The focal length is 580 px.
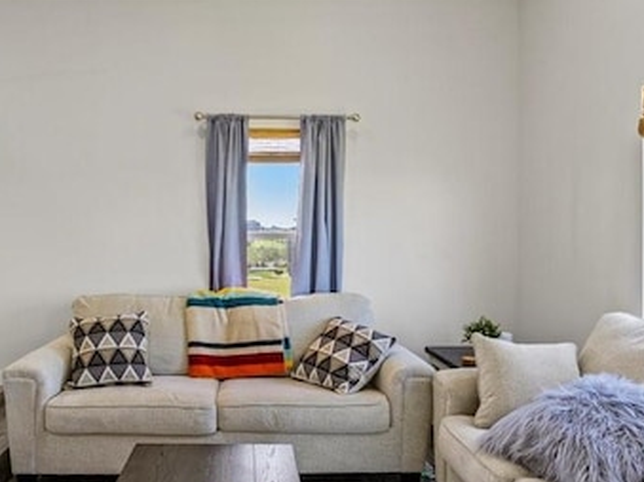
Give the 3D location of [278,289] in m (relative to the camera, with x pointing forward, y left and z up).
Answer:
(3.97, 0.31, -0.33)

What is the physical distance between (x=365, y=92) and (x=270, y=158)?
0.79 meters

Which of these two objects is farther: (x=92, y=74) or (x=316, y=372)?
(x=92, y=74)

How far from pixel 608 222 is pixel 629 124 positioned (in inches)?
19.8

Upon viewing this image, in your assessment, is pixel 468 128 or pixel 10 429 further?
pixel 468 128

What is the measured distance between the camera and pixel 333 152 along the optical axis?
3.90 m

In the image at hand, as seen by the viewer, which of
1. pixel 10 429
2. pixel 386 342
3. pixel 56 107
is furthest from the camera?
pixel 56 107

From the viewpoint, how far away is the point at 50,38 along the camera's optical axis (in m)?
3.72

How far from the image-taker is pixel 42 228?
12.2 ft

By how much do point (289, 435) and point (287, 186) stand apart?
1713mm

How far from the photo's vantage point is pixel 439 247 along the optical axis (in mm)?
4138

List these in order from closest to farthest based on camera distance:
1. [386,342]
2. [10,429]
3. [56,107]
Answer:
[10,429]
[386,342]
[56,107]

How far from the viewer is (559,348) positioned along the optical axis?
8.91ft

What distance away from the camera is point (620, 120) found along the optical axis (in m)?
3.14

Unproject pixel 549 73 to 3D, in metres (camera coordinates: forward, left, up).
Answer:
(3.80, -1.37, 1.03)

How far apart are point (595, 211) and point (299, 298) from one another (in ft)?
5.49

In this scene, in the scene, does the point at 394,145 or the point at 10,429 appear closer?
the point at 10,429

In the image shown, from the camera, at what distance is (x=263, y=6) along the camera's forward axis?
3.91m

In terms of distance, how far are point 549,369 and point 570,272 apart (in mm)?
1141

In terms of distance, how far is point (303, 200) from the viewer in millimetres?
3845

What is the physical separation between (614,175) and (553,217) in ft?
2.04

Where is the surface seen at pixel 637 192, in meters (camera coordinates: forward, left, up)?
(3.00, -1.47, 0.23)

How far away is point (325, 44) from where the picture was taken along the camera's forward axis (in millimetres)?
3976
